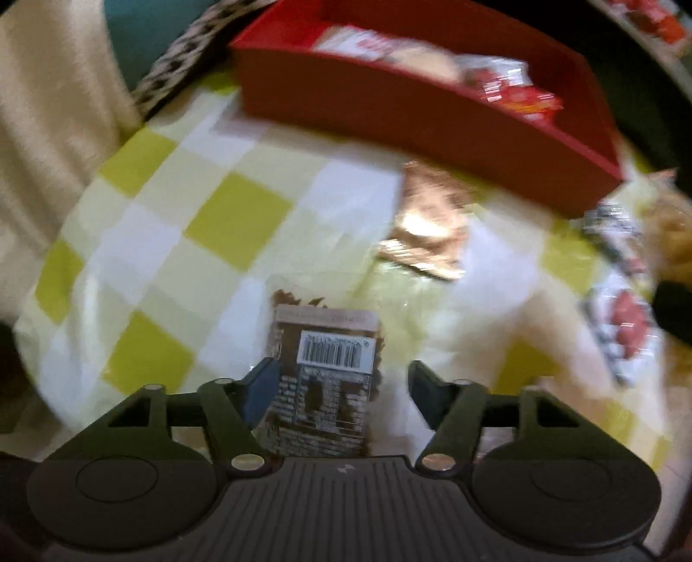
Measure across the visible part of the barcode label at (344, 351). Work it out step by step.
True span ≈ 3.7 cm
Opposite edges: (299, 345), (374, 356)
Span in the image = sqrt((374 - 299)^2 + (356 - 345)^2) = 76 px
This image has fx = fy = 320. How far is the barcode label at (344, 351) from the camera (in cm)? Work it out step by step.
Distance = focal length * true span / span in the image = 320 * 3.7 / 76 = 15.6 cm
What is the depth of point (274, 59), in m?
0.160
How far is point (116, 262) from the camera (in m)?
0.181
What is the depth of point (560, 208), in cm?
21.5
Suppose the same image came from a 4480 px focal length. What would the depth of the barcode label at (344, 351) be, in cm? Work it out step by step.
Distance = focal length * true span / span in the image = 4480 * 3.7 / 76 = 218.1 cm
